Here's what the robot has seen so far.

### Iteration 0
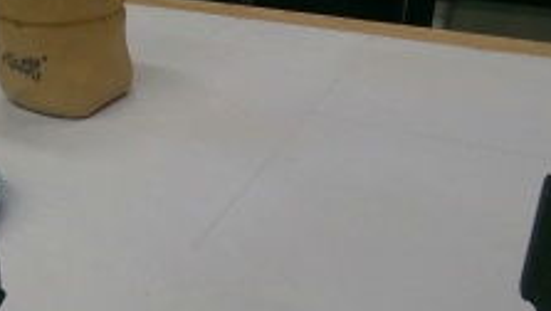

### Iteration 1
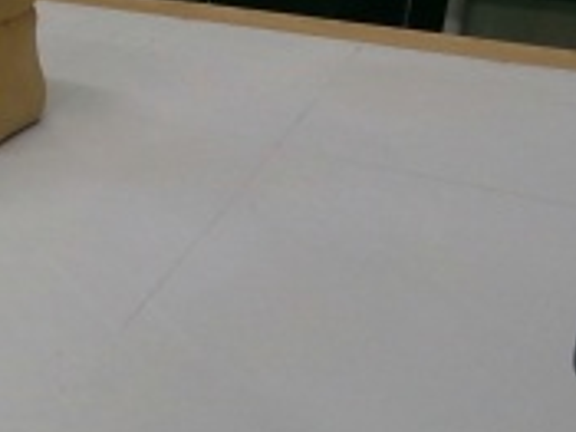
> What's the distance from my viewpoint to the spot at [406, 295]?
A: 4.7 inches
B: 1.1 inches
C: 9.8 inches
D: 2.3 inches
C: 9.8 inches
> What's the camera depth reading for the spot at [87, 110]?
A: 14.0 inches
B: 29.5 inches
A: 14.0 inches
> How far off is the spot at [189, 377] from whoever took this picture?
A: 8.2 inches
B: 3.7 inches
A: 8.2 inches
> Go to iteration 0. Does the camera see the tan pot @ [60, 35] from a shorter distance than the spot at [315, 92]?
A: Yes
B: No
A: Yes
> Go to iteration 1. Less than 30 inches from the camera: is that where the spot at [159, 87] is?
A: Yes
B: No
A: Yes
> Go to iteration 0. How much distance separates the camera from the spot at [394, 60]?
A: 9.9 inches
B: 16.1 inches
B: 16.1 inches
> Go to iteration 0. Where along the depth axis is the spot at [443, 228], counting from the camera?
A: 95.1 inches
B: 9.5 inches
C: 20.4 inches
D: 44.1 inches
B: 9.5 inches
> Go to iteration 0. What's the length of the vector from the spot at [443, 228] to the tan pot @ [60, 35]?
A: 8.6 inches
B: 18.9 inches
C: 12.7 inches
A: 8.6 inches
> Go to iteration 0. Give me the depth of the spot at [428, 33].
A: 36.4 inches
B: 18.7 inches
B: 18.7 inches
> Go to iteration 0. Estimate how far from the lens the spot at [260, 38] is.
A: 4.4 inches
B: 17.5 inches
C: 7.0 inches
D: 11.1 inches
B: 17.5 inches
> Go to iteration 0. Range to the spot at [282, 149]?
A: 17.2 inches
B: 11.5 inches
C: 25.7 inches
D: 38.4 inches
B: 11.5 inches
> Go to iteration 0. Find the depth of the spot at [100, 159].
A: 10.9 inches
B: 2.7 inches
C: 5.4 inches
A: 10.9 inches
